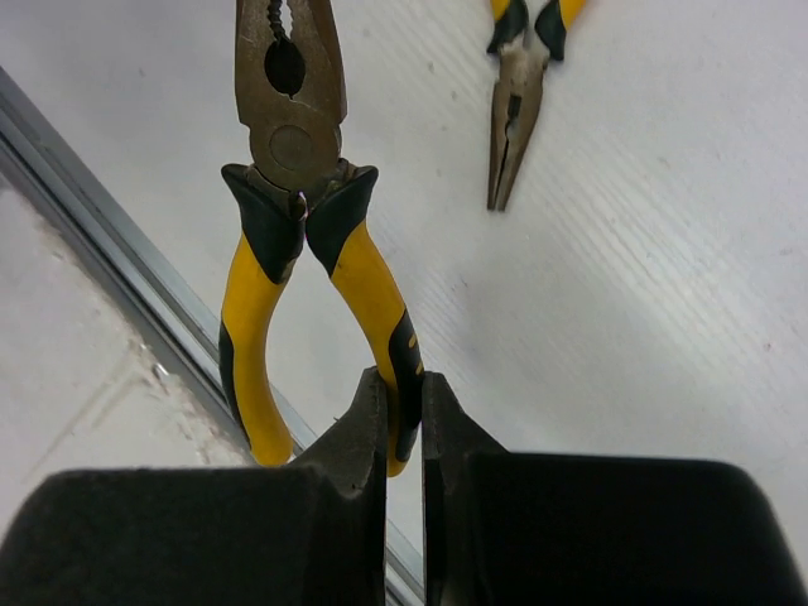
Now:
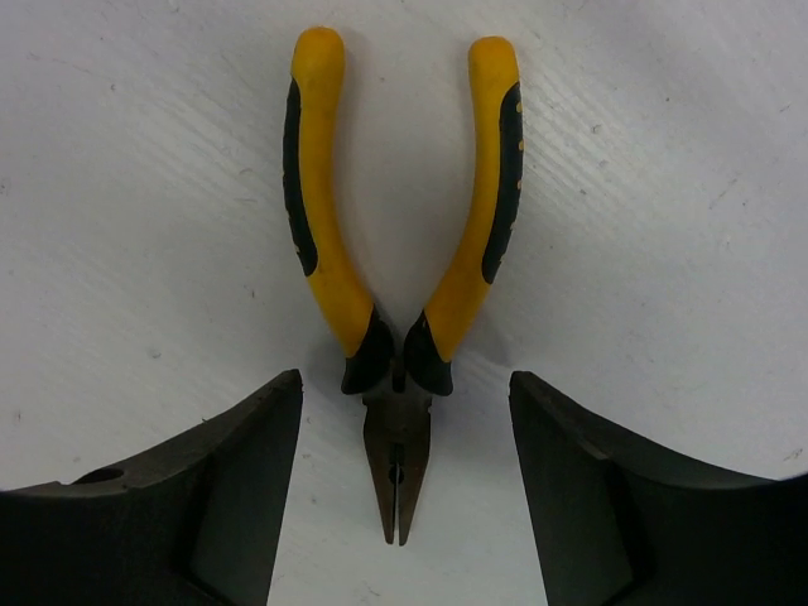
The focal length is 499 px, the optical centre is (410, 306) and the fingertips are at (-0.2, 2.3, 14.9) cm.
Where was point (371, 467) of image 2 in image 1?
[492, 125]
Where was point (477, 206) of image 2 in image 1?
out of view
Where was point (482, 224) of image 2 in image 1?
out of view
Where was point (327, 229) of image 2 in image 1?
out of view
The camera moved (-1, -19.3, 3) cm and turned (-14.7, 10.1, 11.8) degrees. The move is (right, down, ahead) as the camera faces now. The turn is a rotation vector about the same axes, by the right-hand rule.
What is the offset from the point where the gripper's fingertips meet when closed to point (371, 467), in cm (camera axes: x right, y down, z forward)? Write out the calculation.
Match in image 1: (492, 125)
Lens distortion: small
Corrected for the turn = (492, 125) rotated by (14.7, -10.1, -11.8) degrees = (350, -42)
Shift in y = -42 - 467 = -509 px
Pixels from centre = -42 - 306 = -348 px
Depth = (focal length × move down - pixels from centre × move ahead) / shift = (499 × (-19.3) - (-348) × 3) / (-509) = (-9630.7 - (-1044)) / (-509) = -8586.7 / (-509) = 16.9 cm
Right of the camera = (x - centre x) × depth / focal length = (371 - 410) × 16.9 / 499 = -1.3 cm
Down from the camera = (y - centre y) × depth / focal length = (467 - 306) × 16.9 / 499 = 5.5 cm
Offset = (right, down, depth) - fingertips = (-1.3, 5.5, 16.9) - (-0.2, 2.3, 14.9) = (-1.1, 3.2, 2.0) cm
Between the fingers? no
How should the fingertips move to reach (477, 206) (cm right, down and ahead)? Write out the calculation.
Match in image 1: out of view, so can't triangulate
Depth ≈ 12.9 cm
Right of the camera = (x - centre x) × depth / focal length = (477 - 410) × 12.9 / 499 = 1.7 cm
Down from the camera = (y - centre y) × depth / focal length = (206 - 306) × 12.9 / 499 = -2.6 cm
Offset = (right, down, depth) - fingertips = (1.7, -2.6, 12.9) - (-0.2, 2.3, 14.9) = (1.9, -4.9, -2.0) cm
Between the fingers? no
